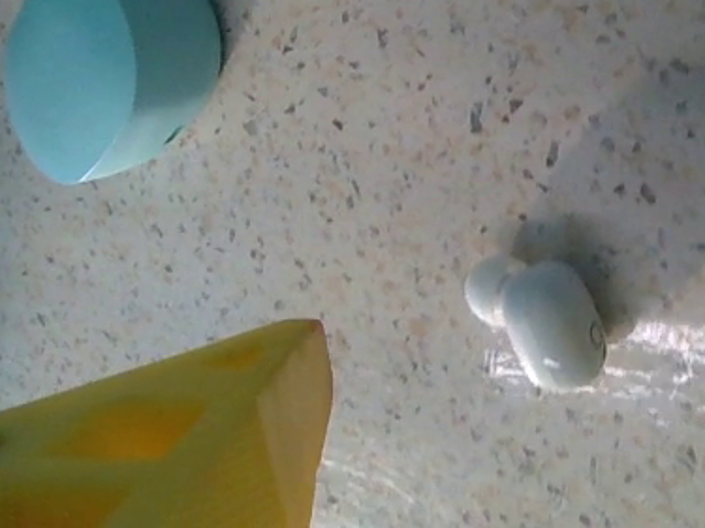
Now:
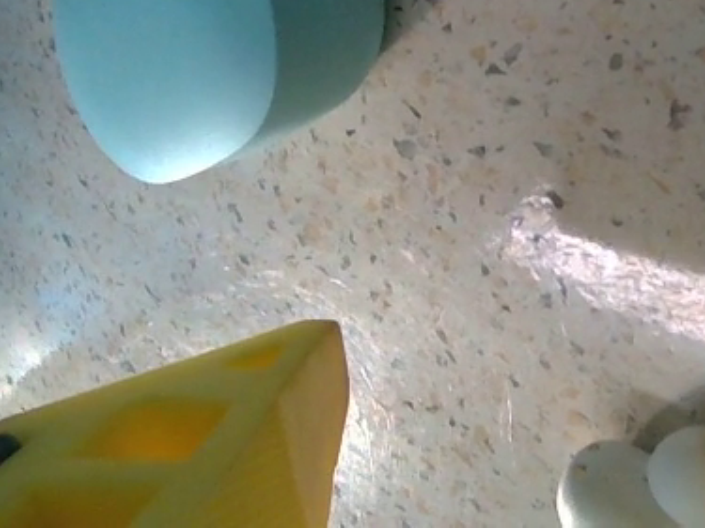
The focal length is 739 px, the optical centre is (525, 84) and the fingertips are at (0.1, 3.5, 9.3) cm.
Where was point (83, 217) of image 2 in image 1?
[52, 291]
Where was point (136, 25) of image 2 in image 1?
[54, 67]
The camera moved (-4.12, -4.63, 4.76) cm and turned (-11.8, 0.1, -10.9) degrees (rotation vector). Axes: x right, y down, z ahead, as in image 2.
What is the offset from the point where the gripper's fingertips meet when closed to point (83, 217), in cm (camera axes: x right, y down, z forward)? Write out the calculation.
Same point in image 1: (52, 291)
Lens distortion: small
With the camera's turn undone = (52, 291) rotated by (11.8, -0.1, 10.9) degrees = (45, 45)
Parallax in y = 45 - 217 = -172 px
Pixels from centre = 45 - 84 = -39 px
Depth = (focal length * move down - pixels from centre * move ahead) / parallax = (739 * (-4.63) - (-39) * 4.76) / (-172) = (-3421.57 - (-185.64)) / (-172) = -3235.93 / (-172) = 18.8 cm
Right of the camera: about -11.4 cm
Down from the camera: about 3.4 cm
From the fingertips = (right, down, depth) - fingertips = (-11.4, 3.4, 18.8) - (0.1, 3.5, 9.3) = (-11.5, -0.1, 9.5) cm
If I closed now, would that point be between the fingertips? no
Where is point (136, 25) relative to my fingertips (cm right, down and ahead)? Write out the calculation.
Same point in image 1: (54, 67)
Lens distortion: small
With the camera's turn undone = (54, 67) rotated by (11.8, -0.1, 10.9) degrees = (61, -181)
Parallax in y = -181 - 25 = -206 px
Pixels from centre = -181 - 84 = -265 px
Depth = (focal length * move down - pixels from centre * move ahead) / parallax = (739 * (-4.63) - (-265) * 4.76) / (-206) = (-3421.57 - (-1261.4)) / (-206) = -2160.17 / (-206) = 10.5 cm
Right of the camera = (x - centre x) * depth / focal length = (136 - 525) * 10.5 / 739 = -5.5 cm
Down from the camera = (y - centre y) * depth / focal length = (25 - 84) * 10.5 / 739 = -0.8 cm
From the fingertips = (right, down, depth) - fingertips = (-5.5, -0.8, 10.5) - (0.1, 3.5, 9.3) = (-5.6, -4.3, 1.2) cm
If I closed now, would that point be between the fingertips? no
